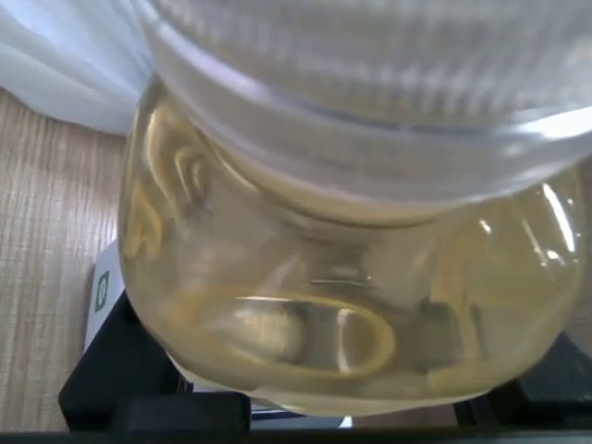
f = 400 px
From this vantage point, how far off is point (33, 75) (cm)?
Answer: Depth: 20.5 centimeters.
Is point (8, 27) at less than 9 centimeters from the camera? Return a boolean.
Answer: False
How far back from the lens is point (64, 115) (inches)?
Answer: Its depth is about 8.2 inches.
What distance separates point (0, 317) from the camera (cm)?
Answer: Maybe 15.9 centimeters.
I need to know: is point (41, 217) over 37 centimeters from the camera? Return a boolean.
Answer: False
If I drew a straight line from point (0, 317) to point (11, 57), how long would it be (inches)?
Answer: About 5.4 inches apart.
